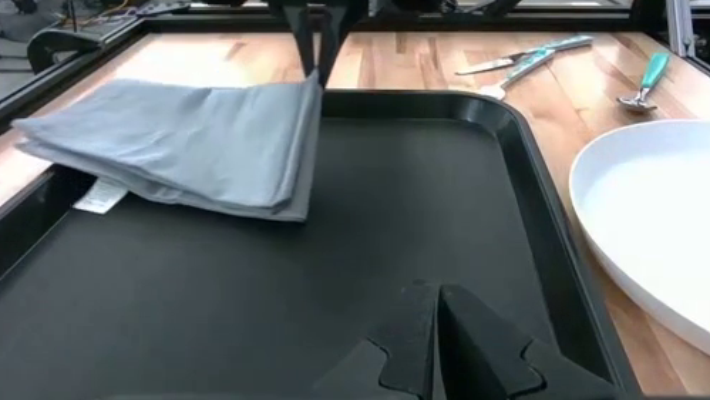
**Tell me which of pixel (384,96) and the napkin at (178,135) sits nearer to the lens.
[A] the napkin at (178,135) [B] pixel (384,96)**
[A]

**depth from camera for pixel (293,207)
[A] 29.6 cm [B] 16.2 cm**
[A]

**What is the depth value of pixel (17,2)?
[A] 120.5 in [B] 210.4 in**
[A]

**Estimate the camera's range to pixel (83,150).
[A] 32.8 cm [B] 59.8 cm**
[A]

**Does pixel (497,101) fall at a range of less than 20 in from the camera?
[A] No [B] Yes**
[B]

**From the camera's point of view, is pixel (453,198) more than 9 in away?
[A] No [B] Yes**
[B]

